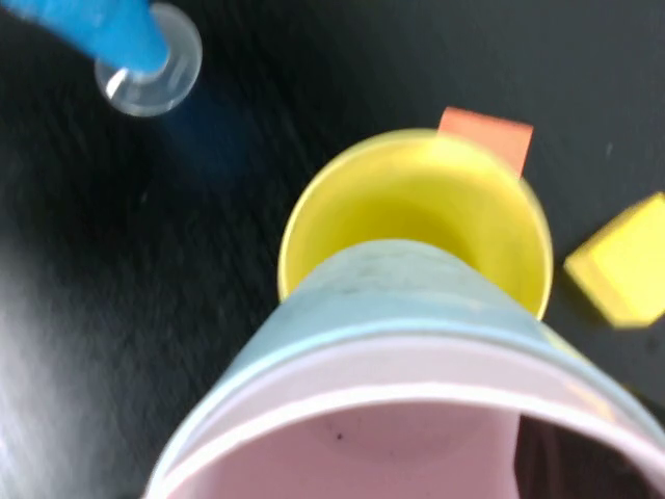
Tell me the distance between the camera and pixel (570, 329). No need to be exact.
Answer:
About 29 cm from the camera.
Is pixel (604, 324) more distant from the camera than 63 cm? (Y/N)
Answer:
N.
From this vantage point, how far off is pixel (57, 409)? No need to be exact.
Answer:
It's about 29 cm away.
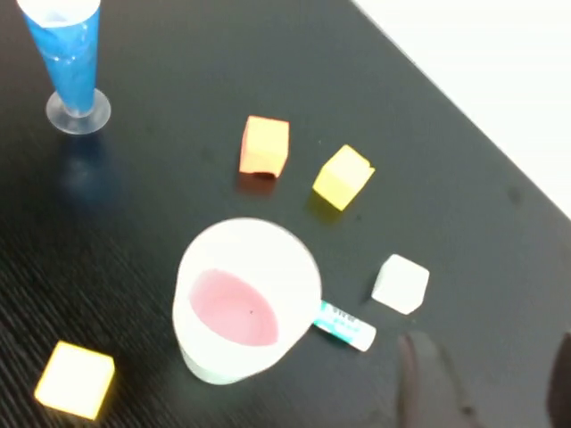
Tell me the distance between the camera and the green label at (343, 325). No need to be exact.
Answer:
About 43 cm from the camera.
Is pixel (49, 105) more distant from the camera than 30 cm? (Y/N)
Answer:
Y.
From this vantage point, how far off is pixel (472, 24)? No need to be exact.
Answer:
It's about 53 cm away.
